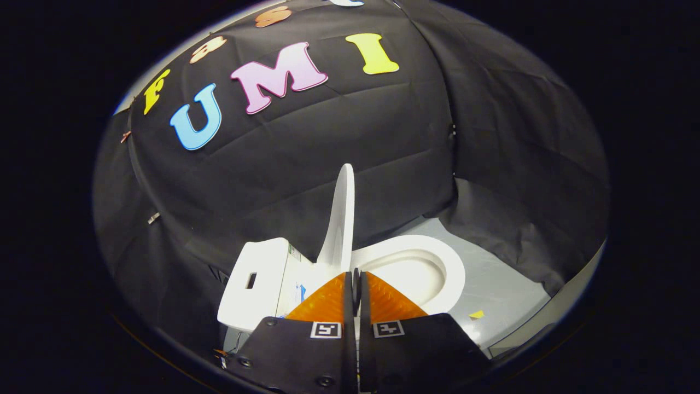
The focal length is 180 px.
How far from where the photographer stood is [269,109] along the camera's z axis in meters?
0.59

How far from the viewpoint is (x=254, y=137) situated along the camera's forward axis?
0.64 metres

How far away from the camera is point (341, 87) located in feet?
1.97

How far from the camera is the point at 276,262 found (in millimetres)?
439

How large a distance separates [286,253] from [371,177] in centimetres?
58.0

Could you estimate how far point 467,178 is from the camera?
35.63 inches

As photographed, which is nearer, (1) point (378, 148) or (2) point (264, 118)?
(2) point (264, 118)

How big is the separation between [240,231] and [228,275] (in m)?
0.49

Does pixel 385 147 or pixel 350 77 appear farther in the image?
pixel 385 147

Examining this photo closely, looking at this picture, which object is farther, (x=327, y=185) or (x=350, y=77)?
(x=327, y=185)

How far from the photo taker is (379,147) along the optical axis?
31.17 inches

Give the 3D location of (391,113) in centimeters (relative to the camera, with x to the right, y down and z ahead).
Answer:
(16.9, -45.4, 70.4)

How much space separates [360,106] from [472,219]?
1054 millimetres

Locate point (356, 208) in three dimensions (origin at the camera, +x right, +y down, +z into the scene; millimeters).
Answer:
(10, 52, 971)

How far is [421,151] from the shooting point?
84.5 centimetres

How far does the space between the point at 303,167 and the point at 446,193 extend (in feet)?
3.00

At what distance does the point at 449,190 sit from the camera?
3.500 feet
